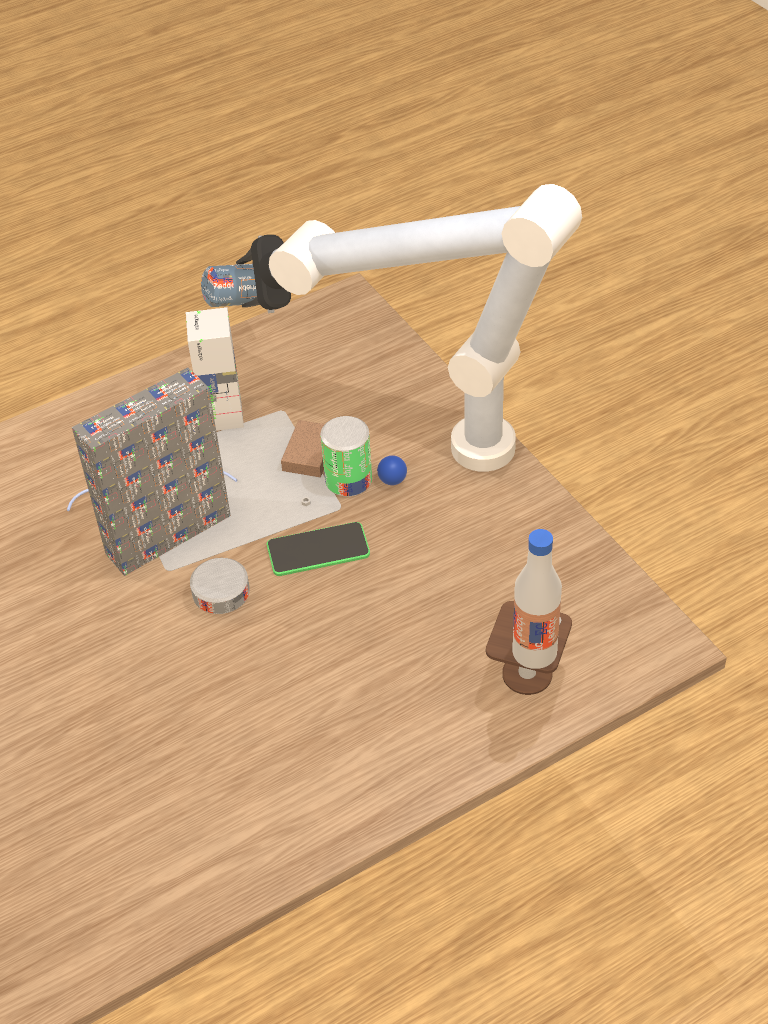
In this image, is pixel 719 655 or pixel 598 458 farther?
pixel 598 458

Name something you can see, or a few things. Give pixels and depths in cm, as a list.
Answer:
- ball (392, 470): 239.4 cm
- can (346, 456): 234.3 cm

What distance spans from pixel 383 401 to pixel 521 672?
1.969 feet

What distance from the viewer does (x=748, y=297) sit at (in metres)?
3.81

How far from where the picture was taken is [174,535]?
7.678 ft

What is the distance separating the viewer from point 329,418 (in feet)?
8.31

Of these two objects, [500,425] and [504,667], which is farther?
[500,425]

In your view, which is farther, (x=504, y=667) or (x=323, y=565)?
(x=323, y=565)

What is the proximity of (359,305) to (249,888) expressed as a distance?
44.59 inches

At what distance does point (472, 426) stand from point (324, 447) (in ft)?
0.77

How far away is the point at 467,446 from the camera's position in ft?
7.97

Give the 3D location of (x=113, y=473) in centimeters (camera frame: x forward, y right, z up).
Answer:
(217.7, -37.9, 5.4)

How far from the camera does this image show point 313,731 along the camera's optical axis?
2.13 metres

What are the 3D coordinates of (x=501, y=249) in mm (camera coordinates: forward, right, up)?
(2108, 160, 357)

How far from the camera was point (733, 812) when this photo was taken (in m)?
2.85

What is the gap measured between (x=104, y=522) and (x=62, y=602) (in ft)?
0.46

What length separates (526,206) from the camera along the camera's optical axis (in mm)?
2060

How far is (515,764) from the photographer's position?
81.81 inches
